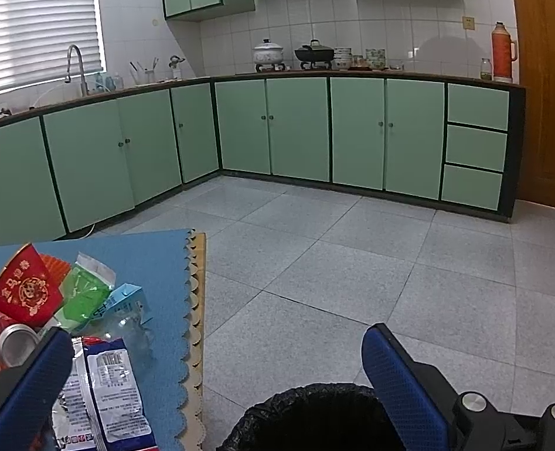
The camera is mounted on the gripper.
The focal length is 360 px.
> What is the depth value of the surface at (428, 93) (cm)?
174cm
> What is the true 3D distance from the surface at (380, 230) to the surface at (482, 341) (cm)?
85cm
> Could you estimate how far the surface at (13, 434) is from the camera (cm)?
6cm
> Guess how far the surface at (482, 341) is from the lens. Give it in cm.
101cm
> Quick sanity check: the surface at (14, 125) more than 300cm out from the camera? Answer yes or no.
No
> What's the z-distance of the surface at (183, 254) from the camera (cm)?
57cm
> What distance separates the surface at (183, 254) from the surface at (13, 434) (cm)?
52cm
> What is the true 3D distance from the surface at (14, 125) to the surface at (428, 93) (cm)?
211cm
